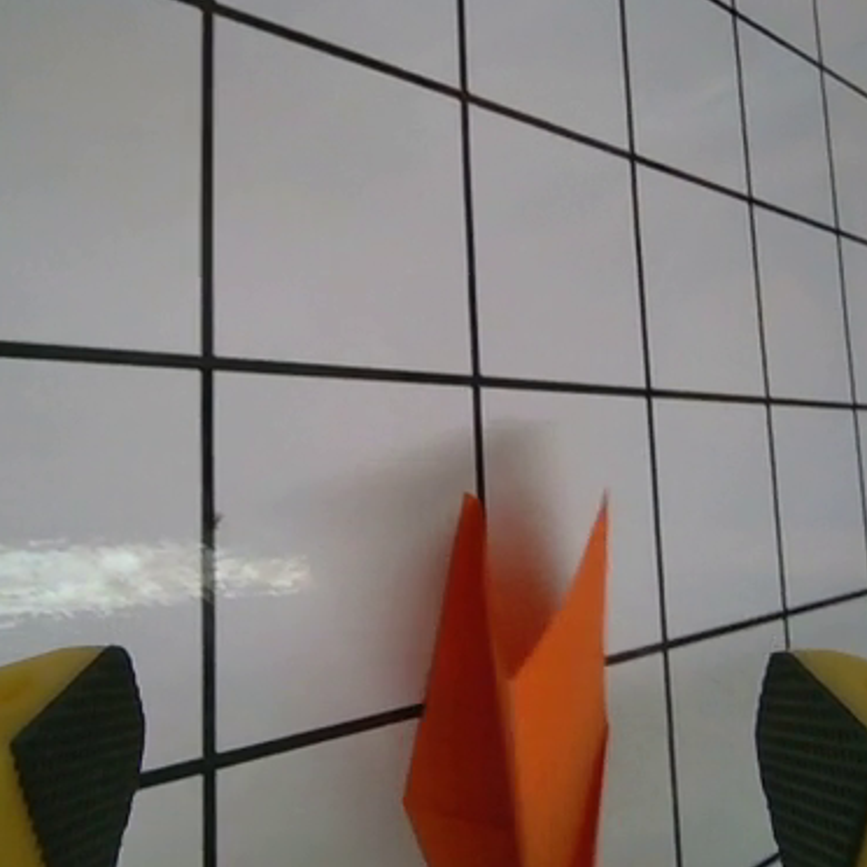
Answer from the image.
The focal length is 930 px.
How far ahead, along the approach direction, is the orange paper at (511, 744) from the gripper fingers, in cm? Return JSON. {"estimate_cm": 11.0}
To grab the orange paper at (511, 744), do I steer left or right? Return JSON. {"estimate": "right"}
